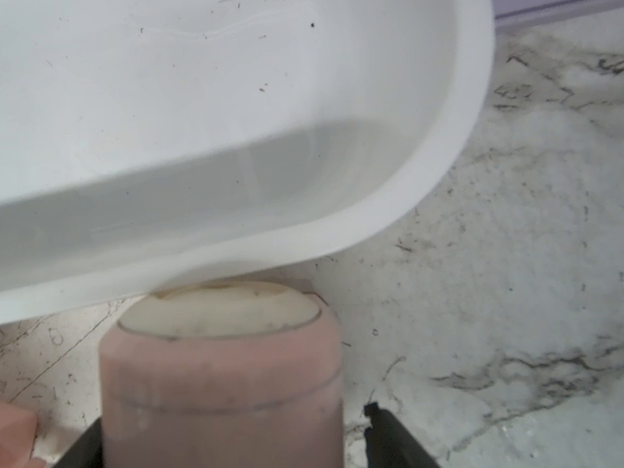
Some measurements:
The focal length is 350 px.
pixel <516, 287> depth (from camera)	15.7 cm
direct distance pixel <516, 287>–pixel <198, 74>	15.8 cm
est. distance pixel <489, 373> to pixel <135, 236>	15.4 cm
